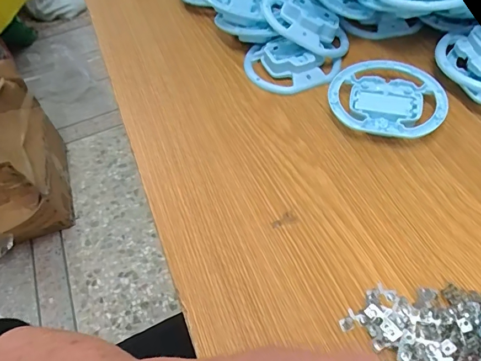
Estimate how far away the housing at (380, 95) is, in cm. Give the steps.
Endpoints: (328, 90), (448, 107)
Actual size ≈ 11.6 cm
Apparent size = √((448 − 328)² + (107 − 90)²) = 121 px
Focal length ≈ 410 px
Depth = focal length × actual size ÷ apparent size = 410 × 11.6 ÷ 121 = 39.3 cm
